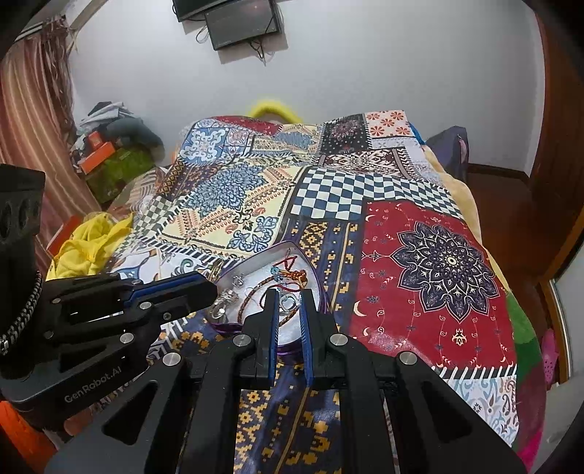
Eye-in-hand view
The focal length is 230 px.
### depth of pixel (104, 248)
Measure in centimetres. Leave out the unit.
45.4

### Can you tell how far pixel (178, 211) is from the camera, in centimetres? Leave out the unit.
31.6

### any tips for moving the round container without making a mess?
keep it level and move it slowly so the small things inside don't spill out.

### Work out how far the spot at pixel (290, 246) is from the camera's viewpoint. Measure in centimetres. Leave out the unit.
19.9

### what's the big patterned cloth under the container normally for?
covering a bed

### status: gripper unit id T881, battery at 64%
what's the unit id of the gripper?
the gripper's unit id is T881.

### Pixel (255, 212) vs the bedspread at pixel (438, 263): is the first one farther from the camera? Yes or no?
Yes.

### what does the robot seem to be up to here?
it looks like the gripper is reaching into a round container of small trinkets, maybe to pick one out or drop one in.

